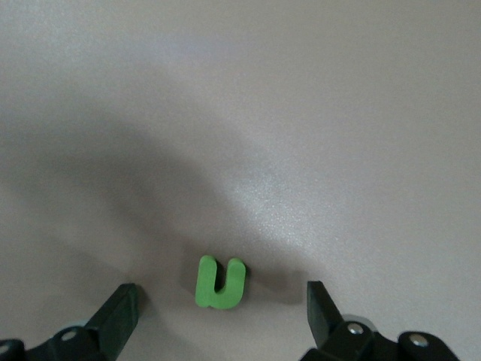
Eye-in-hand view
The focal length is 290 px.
- How far left/right must the TCP travel to sit in line with the small green U-shaped letter? (in centimeters) Answer in JSON. Count left as positive.
- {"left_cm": -0.4}
